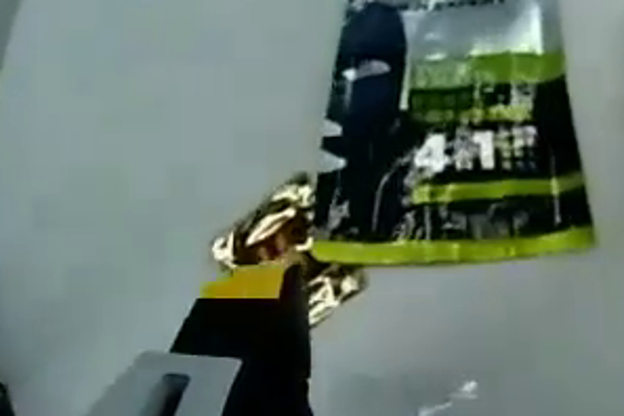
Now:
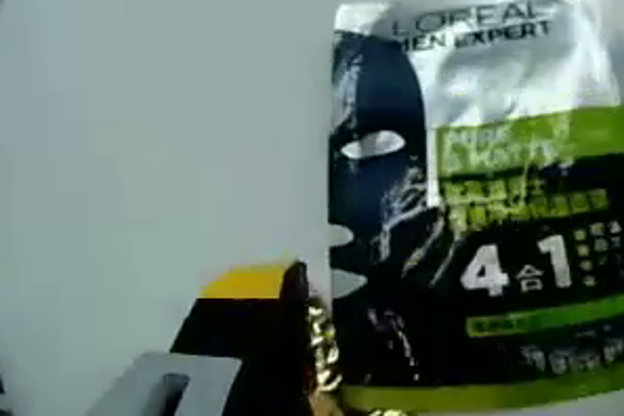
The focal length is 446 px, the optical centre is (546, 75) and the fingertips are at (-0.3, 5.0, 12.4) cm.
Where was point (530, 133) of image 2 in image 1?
[479, 67]
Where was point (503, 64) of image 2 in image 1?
[466, 22]
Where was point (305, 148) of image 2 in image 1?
[310, 77]
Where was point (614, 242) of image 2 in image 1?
[529, 141]
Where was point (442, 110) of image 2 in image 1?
[419, 49]
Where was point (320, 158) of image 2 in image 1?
[324, 80]
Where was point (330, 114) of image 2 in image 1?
[337, 48]
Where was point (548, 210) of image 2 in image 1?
[483, 115]
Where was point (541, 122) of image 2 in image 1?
[487, 61]
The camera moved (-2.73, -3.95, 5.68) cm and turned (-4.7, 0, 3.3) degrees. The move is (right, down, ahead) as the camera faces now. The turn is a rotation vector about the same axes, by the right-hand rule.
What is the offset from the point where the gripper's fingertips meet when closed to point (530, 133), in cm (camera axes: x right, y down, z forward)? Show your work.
Match in image 1: (479, 67)
Lens distortion: small
Corrected for the turn = (479, 67) rotated by (4.7, 0, -3.3) degrees = (477, 34)
Disparity in y = 34 - 133 = -99 px
Pixels from centre = 34 - 75 = -41 px
Depth = (focal length × move down - pixels from centre × move ahead) / disparity = (446 × (-3.95) - (-41) × 5.68) / (-99) = (-1761.7 - (-232.88)) / (-99) = -1528.82 / (-99) = 15.4 cm
Right of the camera = (x - centre x) × depth / focal length = (530 - 546) × 15.4 / 446 = -0.6 cm
Down from the camera = (y - centre y) × depth / focal length = (133 - 75) × 15.4 / 446 = 2.0 cm
From the fingertips = (right, down, depth) - fingertips = (-0.6, 2.0, 15.4) - (-0.3, 5.0, 12.4) = (-0.3, -3.0, 3.0) cm
Between the fingers? no
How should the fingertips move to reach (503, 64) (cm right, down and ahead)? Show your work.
Match in image 1: (466, 22)
Lens distortion: small
Corrected for the turn = (466, 22) rotated by (4.7, 0, -3.3) degrees = (461, -11)
Disparity in y = -11 - 64 = -75 px
Pixels from centre = -11 - 75 = -86 px
Depth = (focal length × move down - pixels from centre × move ahead) / disparity = (446 × (-3.95) - (-86) × 5.68) / (-75) = (-1761.7 - (-488.48)) / (-75) = -1273.22 / (-75) = 17.0 cm
Right of the camera = (x - centre x) × depth / focal length = (503 - 546) × 17.0 / 446 = -1.6 cm
Down from the camera = (y - centre y) × depth / focal length = (64 - 75) × 17.0 / 446 = -0.4 cm
From the fingertips = (right, down, depth) - fingertips = (-1.6, -0.4, 17.0) - (-0.3, 5.0, 12.4) = (-1.3, -5.4, 4.6) cm
Between the fingers? no
